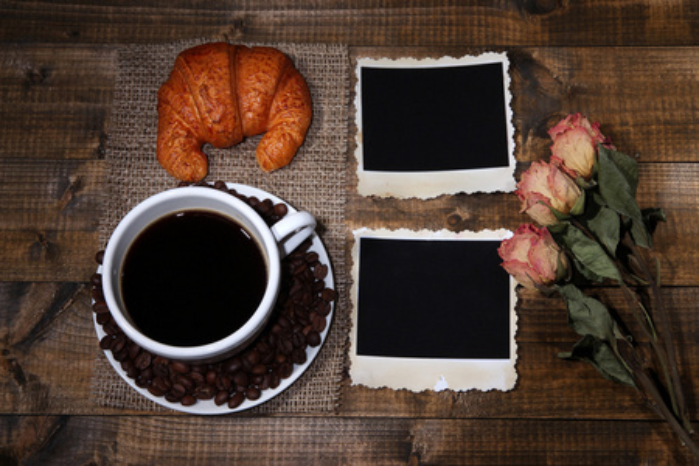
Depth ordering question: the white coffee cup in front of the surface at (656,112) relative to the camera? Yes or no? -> Yes.
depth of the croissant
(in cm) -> It's 61.3 cm away.
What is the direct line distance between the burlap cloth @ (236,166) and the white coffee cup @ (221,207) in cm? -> They're about 10.0 cm apart.
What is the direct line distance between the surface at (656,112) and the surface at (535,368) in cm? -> The distance is about 20.2 cm.
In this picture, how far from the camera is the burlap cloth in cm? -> Estimated at 64.0 cm.
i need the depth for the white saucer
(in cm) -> Estimated at 58.5 cm.
